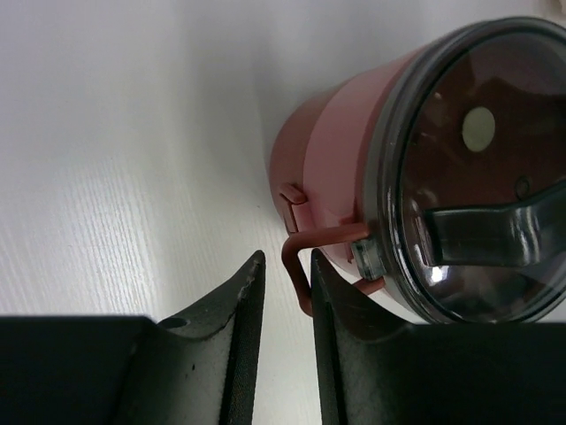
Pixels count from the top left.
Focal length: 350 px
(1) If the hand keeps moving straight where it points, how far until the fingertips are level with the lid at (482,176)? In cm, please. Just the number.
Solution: 3.3
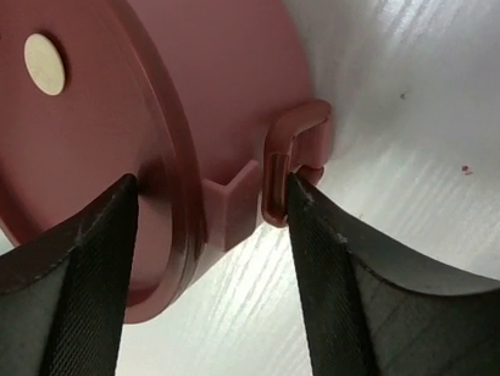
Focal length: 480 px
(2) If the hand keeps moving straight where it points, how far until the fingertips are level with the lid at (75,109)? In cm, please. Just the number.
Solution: 2.3
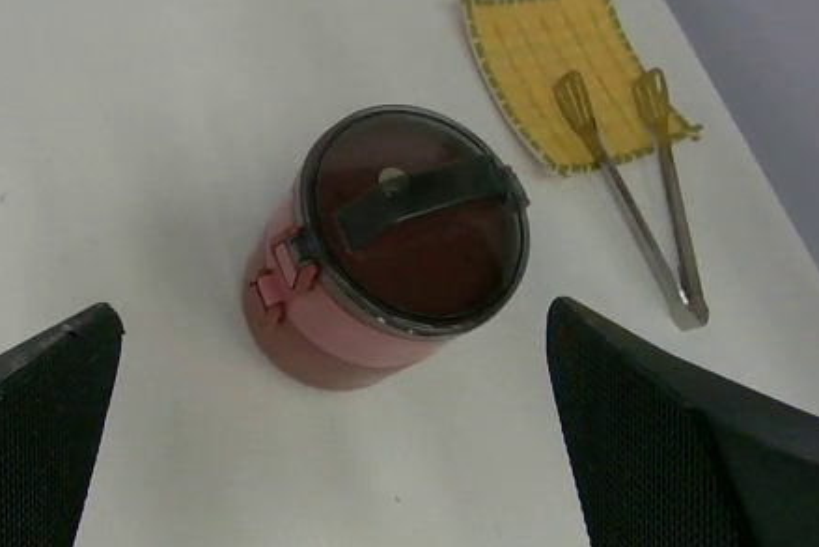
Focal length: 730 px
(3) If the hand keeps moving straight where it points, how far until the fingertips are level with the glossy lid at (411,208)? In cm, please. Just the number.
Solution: 17.9
